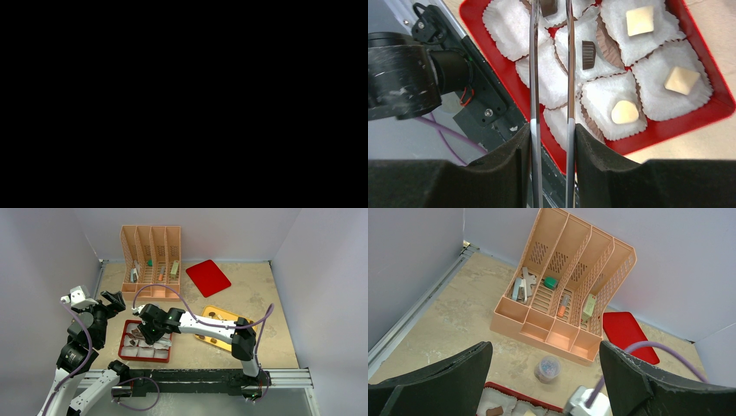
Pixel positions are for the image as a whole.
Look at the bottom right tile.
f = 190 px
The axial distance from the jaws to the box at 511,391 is 7 centimeters.
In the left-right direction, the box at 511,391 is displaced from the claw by 9 centimeters to the left.
